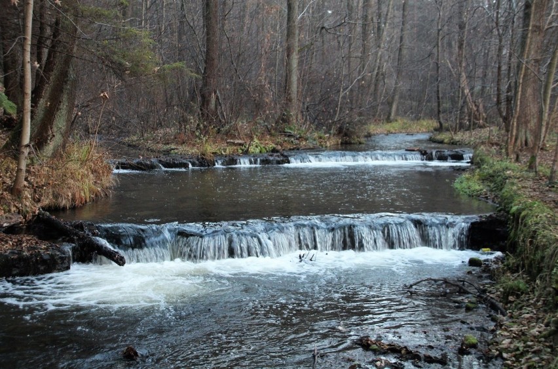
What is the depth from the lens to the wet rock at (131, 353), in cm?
538.3
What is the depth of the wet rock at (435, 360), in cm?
519.5
